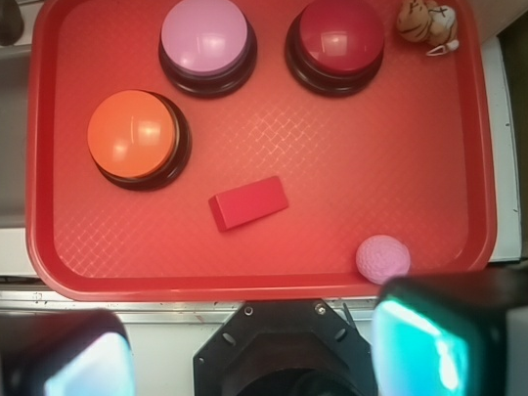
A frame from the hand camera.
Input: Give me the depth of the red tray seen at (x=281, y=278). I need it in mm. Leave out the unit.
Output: 292
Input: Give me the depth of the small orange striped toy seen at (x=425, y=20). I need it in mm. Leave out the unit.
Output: 275
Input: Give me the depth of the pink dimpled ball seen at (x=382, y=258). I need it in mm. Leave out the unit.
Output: 271
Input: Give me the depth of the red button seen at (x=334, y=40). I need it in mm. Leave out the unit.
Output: 272
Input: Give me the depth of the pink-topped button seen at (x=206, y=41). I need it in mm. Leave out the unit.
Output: 270
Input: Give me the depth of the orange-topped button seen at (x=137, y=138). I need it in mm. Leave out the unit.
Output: 261
